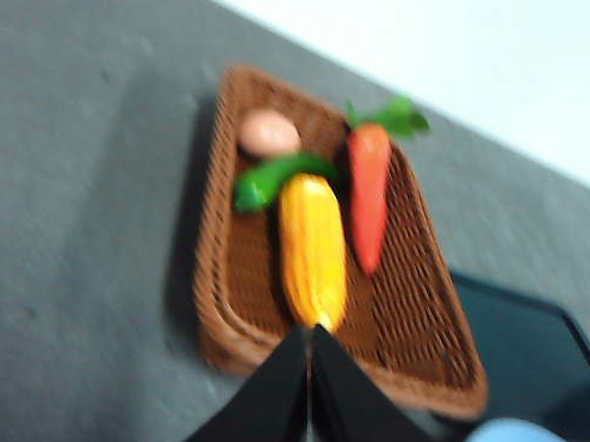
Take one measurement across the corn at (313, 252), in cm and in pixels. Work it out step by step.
Real span ≈ 4.4 cm
Endpoints: (281, 255), (345, 251)
Apparent span = √((345 − 281)² + (255 − 251)²) = 64 px
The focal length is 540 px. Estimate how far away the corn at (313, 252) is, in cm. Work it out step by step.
Distance = focal length × real span / apparent span = 540 × 4.4 / 64 = 37.1 cm
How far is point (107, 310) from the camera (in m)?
0.308
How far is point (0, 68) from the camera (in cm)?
39.6
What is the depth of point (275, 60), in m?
0.671
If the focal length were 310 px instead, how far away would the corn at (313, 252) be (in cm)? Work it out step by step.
Distance = focal length × real span / apparent span = 310 × 4.4 / 64 = 21.3 cm
